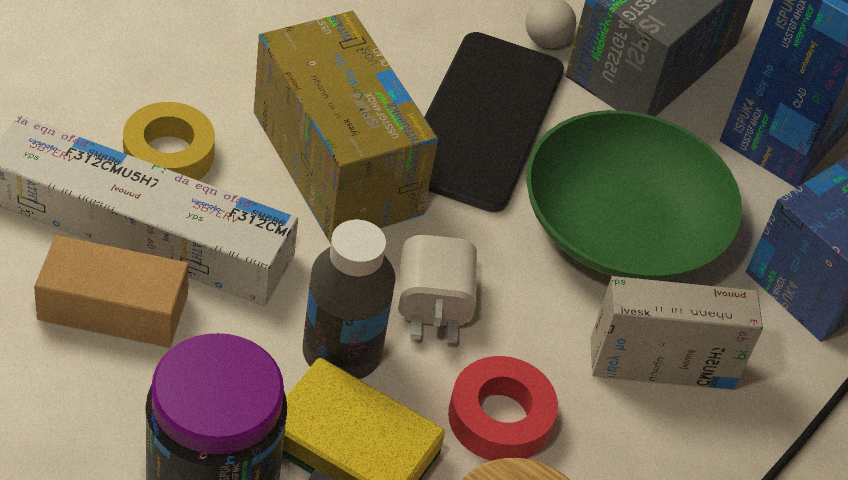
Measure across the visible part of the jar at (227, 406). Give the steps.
True size ≈ 7.2 cm
Endpoints: (146, 406), (286, 406)
Apparent size = 286 − 146 = 140 px
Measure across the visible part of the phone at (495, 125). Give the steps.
True size ≈ 7.5 cm
Endpoints: (433, 99), (533, 141)
Apparent size = √((533 − 433)² + (141 − 99)²) = 108 px
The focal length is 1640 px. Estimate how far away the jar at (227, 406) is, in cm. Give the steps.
Distance from the camera = focal length × true size / apparent size = 1640 × 7.2 / 140 = 84.3 cm
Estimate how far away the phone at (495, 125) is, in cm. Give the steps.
Distance from the camera = focal length × true size / apparent size = 1640 × 7.5 / 108 = 113.9 cm
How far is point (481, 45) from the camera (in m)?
1.15
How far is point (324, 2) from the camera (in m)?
1.17
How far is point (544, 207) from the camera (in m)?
1.05
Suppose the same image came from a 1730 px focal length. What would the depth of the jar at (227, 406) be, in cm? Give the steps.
Distance from the camera = focal length × true size / apparent size = 1730 × 7.2 / 140 = 89.0 cm
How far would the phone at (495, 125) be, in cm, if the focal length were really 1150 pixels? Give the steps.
Distance from the camera = focal length × true size / apparent size = 1150 × 7.5 / 108 = 79.9 cm
